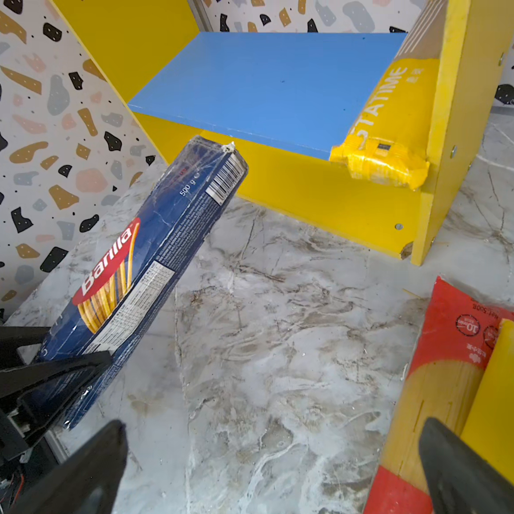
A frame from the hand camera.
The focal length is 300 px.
**How far is the yellow-topped bag seen at (382, 149) from the end of the gripper fingers?**
Roughly 0.221 m

